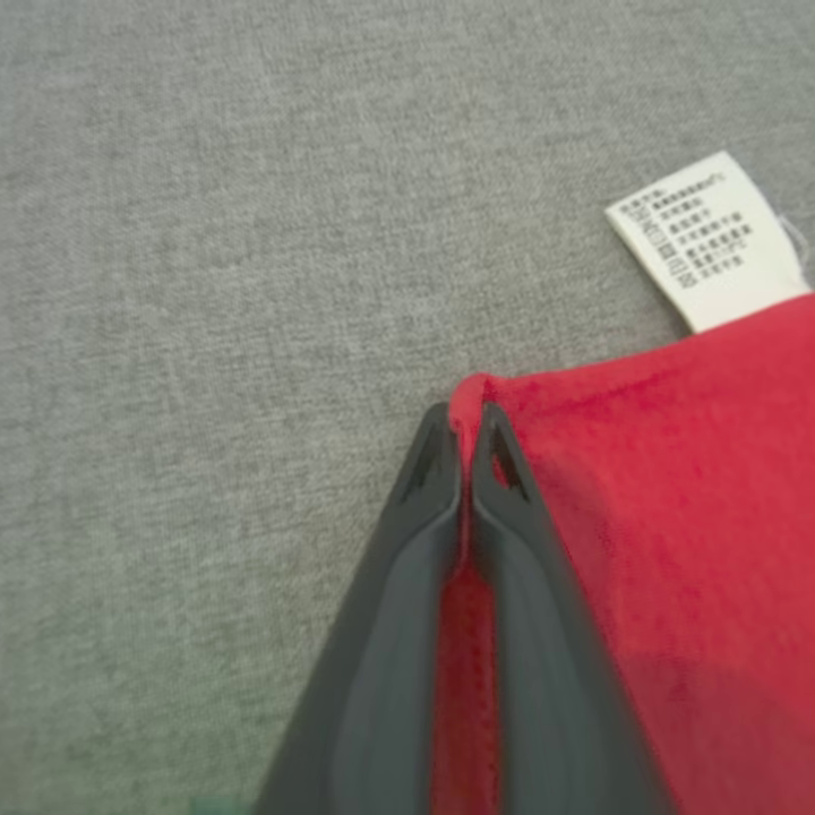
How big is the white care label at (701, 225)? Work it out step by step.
Actual size: about 2.9 cm
Opposite edges: (675, 173), (745, 315)
Apparent size = sqrt((745 - 675)^2 + (315 - 173)^2) = 158 px
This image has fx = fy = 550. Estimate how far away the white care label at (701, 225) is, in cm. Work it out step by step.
Distance = focal length * actual size / apparent size = 550 * 2.9 / 158 = 10.1 cm
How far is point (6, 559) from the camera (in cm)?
8.4
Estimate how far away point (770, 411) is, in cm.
9.3
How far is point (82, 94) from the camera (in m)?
0.11
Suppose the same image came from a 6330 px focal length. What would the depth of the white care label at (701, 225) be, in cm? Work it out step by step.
Distance = focal length * actual size / apparent size = 6330 * 2.9 / 158 = 116.2 cm
